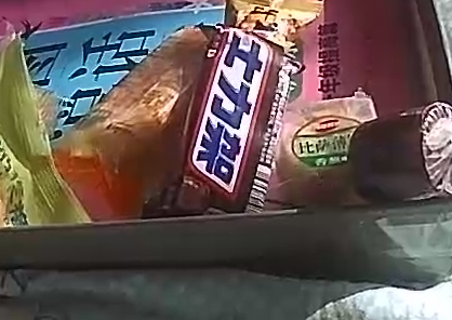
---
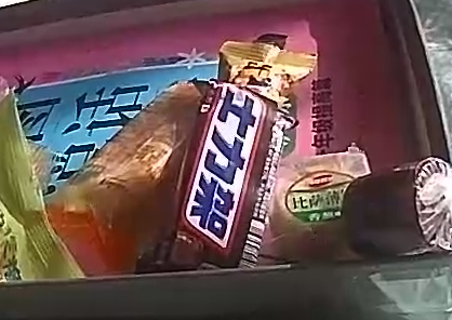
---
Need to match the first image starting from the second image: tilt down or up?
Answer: down
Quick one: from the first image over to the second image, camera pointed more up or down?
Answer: up
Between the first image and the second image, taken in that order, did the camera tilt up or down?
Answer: up
